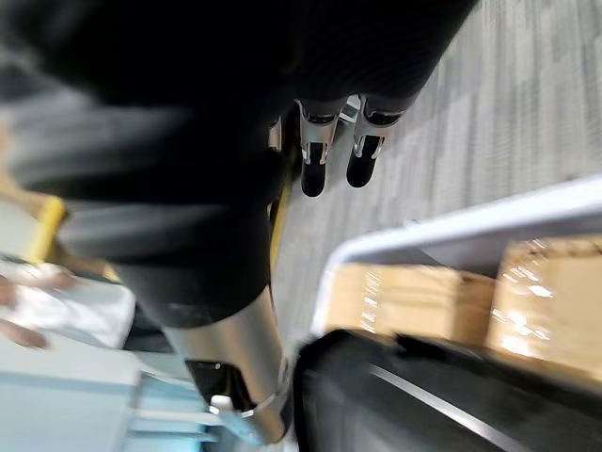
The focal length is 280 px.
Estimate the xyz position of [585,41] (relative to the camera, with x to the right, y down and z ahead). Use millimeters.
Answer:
(637, -430, 596)

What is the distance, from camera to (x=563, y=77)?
62.5 centimetres

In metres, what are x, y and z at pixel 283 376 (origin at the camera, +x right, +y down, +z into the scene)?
(-0.004, 0.047, 0.097)

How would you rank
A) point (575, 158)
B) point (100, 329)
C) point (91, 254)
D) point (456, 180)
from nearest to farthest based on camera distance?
point (91, 254) → point (575, 158) → point (456, 180) → point (100, 329)

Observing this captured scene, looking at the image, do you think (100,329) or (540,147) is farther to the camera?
(100,329)

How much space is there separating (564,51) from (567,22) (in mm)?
82

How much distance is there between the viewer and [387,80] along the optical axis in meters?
0.068

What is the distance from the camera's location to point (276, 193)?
0.221 ft

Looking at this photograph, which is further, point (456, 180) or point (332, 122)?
point (456, 180)

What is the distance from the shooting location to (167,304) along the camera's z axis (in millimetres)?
68

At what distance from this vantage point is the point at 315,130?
0.136 m

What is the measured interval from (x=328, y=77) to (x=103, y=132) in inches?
1.83

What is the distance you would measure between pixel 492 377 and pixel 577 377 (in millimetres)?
35

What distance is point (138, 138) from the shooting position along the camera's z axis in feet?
0.159

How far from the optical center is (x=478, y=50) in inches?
34.11

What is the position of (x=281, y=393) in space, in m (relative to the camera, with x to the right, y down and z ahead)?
(-0.005, 0.056, 0.102)

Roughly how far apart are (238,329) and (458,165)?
3.029 feet

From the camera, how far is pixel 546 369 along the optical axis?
0.114 meters

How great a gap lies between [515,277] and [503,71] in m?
0.924

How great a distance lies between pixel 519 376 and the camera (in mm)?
124

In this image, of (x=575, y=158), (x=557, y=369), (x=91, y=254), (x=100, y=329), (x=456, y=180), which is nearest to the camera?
(x=91, y=254)

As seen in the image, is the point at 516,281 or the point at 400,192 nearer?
the point at 516,281

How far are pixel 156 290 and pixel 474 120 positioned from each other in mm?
994
